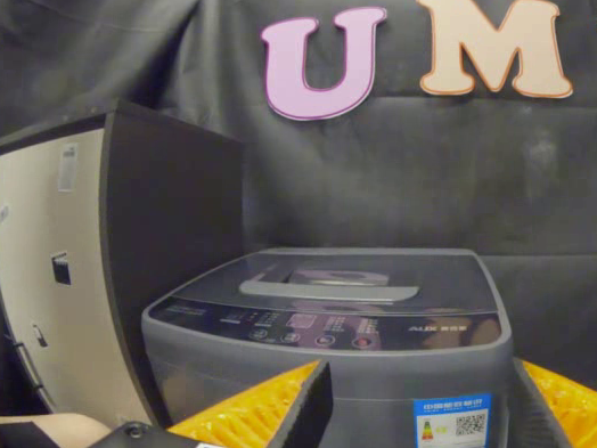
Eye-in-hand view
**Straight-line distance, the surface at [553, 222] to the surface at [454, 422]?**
My estimate is 57.1cm.

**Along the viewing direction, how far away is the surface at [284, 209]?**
82.4cm from the camera.

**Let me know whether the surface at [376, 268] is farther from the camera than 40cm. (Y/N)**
Y

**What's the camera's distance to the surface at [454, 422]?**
Approximately 24.4cm.

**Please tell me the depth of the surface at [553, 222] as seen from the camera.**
Its depth is about 61.7cm.

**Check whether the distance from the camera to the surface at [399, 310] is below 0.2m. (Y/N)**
N

